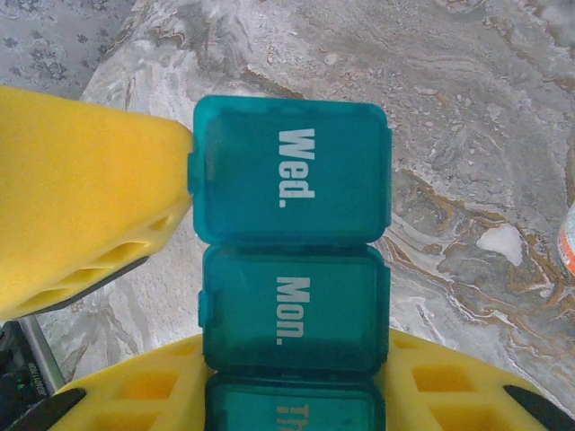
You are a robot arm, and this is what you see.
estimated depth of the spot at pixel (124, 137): 7.2 cm.
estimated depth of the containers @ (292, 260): 7.3 cm.
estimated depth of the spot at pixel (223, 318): 7.5 cm.
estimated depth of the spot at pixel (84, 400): 6.1 cm.
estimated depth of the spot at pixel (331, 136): 7.1 cm.
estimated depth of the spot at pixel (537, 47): 19.5 cm.
